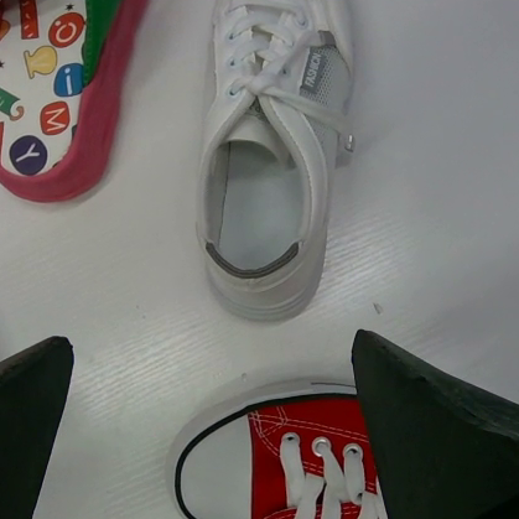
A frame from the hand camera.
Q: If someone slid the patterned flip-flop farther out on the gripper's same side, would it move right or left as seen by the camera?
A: left
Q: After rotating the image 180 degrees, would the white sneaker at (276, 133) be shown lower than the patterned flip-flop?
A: no
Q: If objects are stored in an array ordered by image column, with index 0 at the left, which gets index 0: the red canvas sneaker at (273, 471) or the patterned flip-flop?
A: the patterned flip-flop
